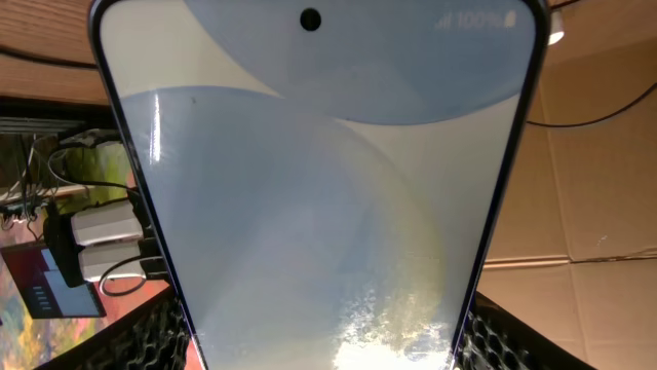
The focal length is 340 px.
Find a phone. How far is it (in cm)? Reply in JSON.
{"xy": [320, 116], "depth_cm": 6.0}
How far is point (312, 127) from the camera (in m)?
0.061
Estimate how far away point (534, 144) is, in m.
0.776
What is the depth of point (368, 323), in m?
0.088
